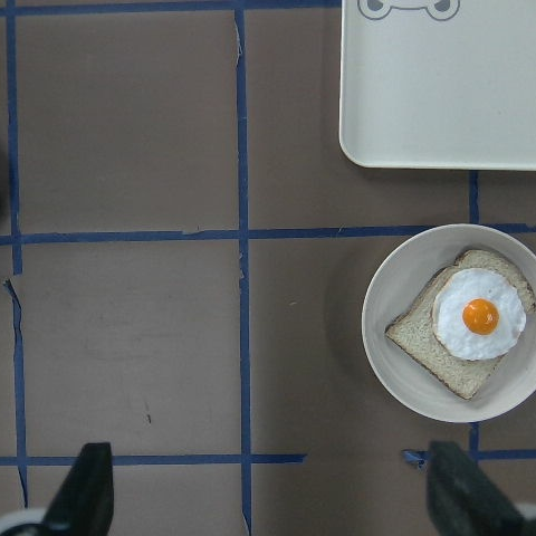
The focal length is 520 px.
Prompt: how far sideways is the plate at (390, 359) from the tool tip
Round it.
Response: 0.15 meters to the right

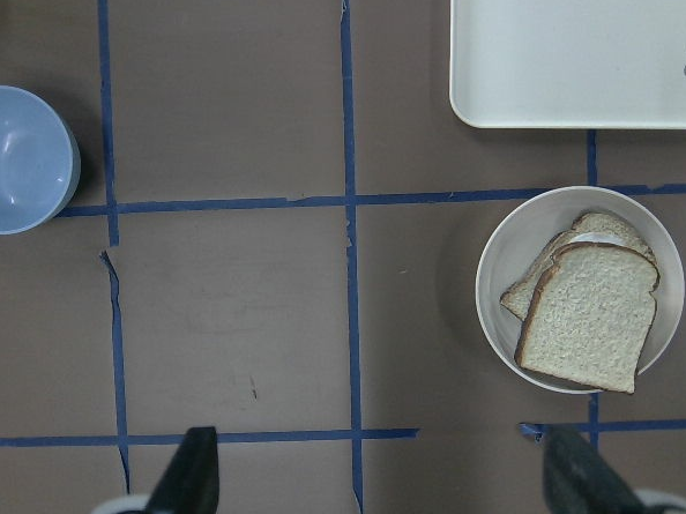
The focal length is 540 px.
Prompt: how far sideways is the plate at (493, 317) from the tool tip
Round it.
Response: 0.14 meters to the right

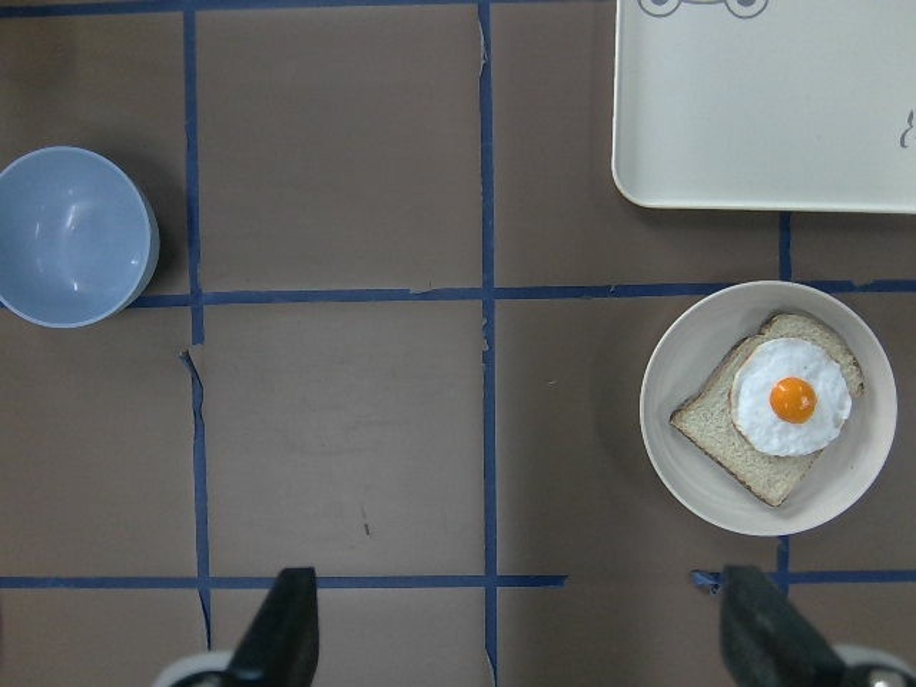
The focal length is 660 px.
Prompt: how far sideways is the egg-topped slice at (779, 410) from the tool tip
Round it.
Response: 0.23 meters to the right

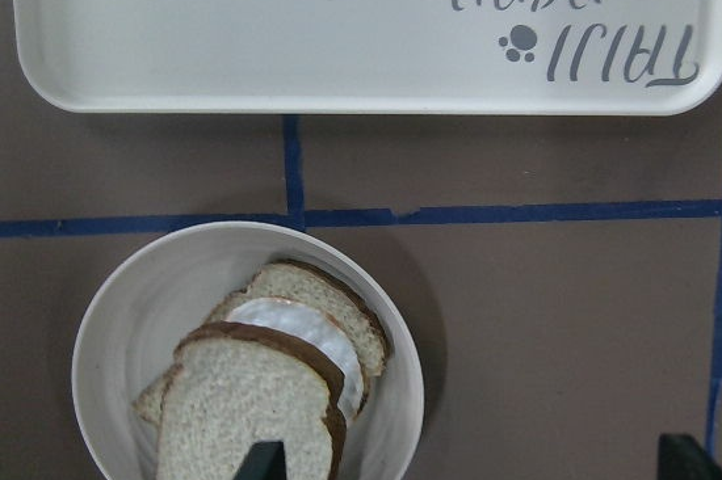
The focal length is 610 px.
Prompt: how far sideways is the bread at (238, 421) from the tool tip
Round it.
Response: 0.11 meters to the left

